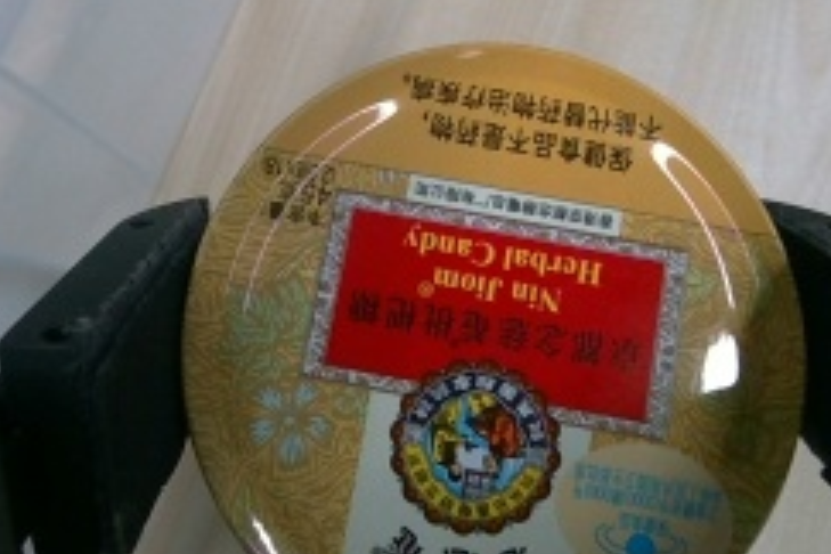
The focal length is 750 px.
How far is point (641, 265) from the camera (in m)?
0.081
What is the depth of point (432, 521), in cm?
7.7
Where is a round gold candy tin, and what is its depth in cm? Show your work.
Pixel: (490, 353)
Opposite edges: (186, 326), (798, 326)
Apparent size = 798 - 186 = 612 px
True size ~ 6.7 cm
Distance = focal length * true size / apparent size = 750 * 6.7 / 612 = 8.2 cm
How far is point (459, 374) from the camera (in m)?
0.079
